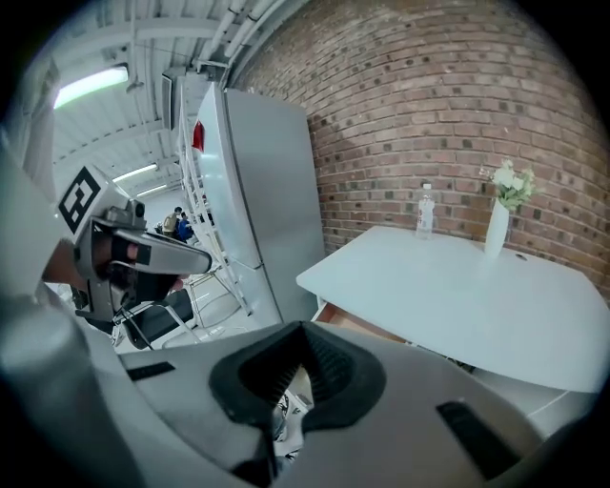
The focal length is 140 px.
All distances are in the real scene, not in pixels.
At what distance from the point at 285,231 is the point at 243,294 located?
761 mm

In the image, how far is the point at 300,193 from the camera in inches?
30.72

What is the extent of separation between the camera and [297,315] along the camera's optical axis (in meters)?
0.948

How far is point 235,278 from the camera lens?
42.79 inches

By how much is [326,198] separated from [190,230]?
4.203 meters

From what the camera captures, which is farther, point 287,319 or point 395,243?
point 287,319

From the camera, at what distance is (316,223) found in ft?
3.047

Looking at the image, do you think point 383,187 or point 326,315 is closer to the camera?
point 326,315

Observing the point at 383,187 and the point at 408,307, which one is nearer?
the point at 408,307

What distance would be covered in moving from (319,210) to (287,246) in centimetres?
34.4

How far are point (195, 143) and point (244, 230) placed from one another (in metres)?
0.552

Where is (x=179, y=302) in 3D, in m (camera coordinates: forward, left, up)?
(0.827, 0.913, -0.409)

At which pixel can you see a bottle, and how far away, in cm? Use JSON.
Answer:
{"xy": [425, 211], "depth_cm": 45.5}

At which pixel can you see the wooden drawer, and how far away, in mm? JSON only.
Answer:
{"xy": [355, 325], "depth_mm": 459}

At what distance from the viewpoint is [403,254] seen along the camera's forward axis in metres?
0.449

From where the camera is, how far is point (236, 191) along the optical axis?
0.528 metres

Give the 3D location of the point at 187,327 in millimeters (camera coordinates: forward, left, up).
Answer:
(691, 735, -508)

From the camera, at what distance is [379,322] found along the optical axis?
9.63 inches

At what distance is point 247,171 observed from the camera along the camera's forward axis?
21.27 inches
